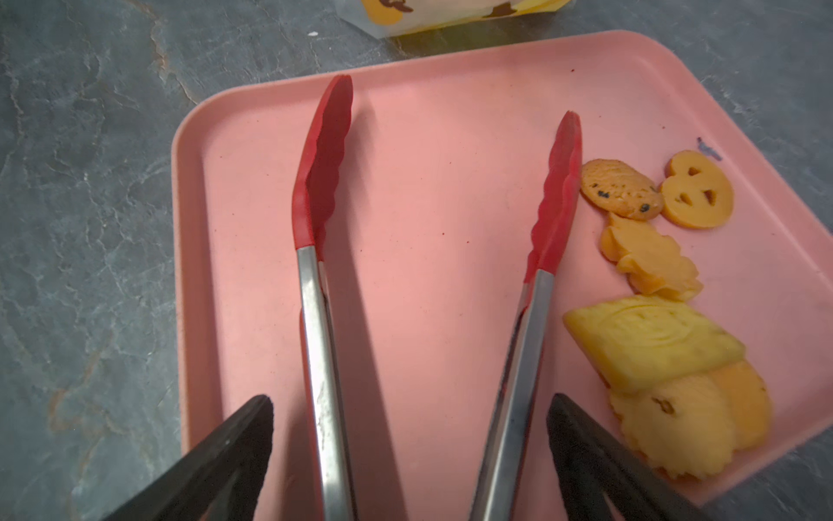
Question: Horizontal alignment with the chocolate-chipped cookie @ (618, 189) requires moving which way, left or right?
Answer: right

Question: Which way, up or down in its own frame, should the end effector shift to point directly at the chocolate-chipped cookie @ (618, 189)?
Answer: up

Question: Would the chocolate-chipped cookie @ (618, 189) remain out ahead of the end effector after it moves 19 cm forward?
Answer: no

